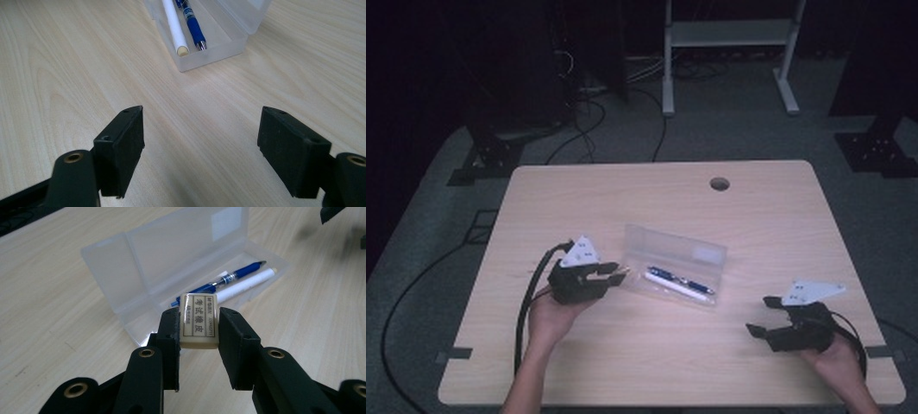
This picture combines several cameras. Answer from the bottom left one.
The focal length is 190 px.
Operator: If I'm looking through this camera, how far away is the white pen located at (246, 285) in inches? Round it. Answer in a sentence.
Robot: The distance between the lens and the white pen located at (246, 285) is 9 inches.
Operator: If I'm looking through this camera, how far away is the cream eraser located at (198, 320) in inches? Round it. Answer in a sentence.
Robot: The distance between the lens and the cream eraser located at (198, 320) is 4 inches.
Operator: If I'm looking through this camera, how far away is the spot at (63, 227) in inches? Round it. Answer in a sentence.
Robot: The distance between the lens and the spot at (63, 227) is 13 inches.
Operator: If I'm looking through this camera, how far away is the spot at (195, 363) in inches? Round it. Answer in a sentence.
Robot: The distance between the lens and the spot at (195, 363) is 7 inches.
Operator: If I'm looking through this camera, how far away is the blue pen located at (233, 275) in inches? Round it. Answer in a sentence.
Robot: The distance between the lens and the blue pen located at (233, 275) is 9 inches.
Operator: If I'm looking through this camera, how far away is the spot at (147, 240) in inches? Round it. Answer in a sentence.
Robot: The distance between the lens and the spot at (147, 240) is 7 inches.
